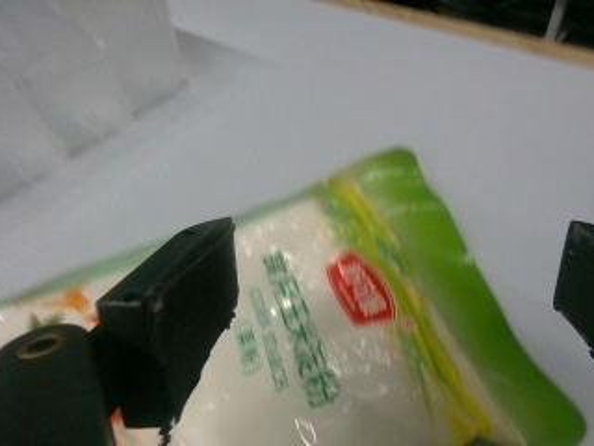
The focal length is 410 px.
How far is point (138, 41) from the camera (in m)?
0.261
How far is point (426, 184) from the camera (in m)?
0.212
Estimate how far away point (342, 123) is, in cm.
27.1
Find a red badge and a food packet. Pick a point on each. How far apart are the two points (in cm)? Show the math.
Red badge: pixel (362, 287), depth ≈ 16.3 cm
Food packet: pixel (353, 342), depth ≈ 14.7 cm
Difference in the image plane ≈ 1.8 cm
Depth difference = 16.3 − 14.7 = 1.6 cm
Distance = √(difference in the image plane² + depth difference²) = √(1.8² + 1.6²) = 2.4 cm
